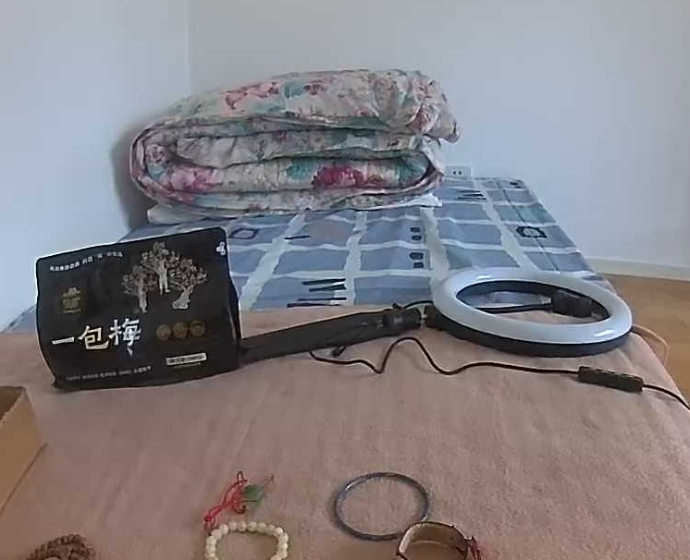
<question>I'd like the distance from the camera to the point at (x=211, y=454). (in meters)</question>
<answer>Around 0.47m.</answer>
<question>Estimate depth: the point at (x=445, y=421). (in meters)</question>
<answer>I'd say 0.49m.</answer>
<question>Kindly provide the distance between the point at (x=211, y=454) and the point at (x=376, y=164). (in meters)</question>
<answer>Roughly 0.94m.</answer>
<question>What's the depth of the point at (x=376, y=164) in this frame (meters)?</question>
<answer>That's 1.29m.</answer>
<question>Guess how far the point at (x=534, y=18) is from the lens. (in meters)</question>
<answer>Around 1.55m.</answer>
